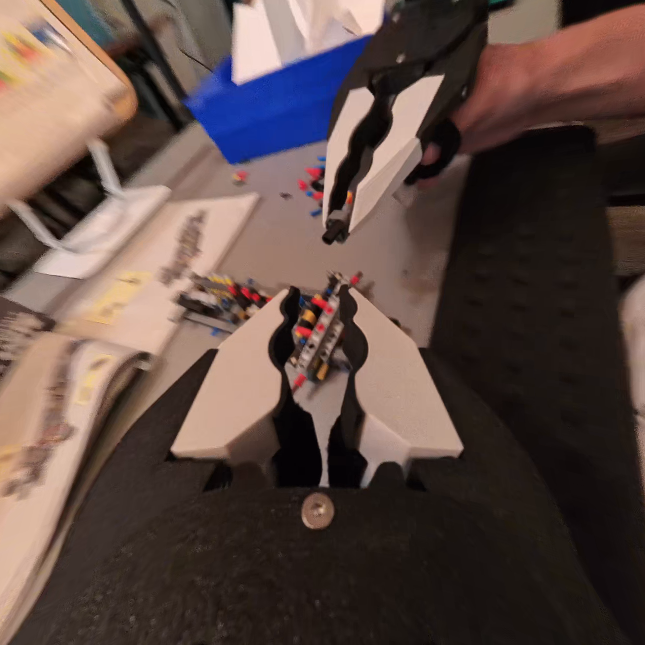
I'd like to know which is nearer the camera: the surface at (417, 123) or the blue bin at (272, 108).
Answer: surface at (417, 123)
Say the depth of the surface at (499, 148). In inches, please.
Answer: 10.4
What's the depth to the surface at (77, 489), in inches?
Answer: 8.5
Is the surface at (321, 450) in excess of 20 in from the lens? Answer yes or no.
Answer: no
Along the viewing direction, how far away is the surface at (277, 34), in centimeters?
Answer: 31.7
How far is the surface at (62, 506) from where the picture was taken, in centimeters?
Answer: 20.3
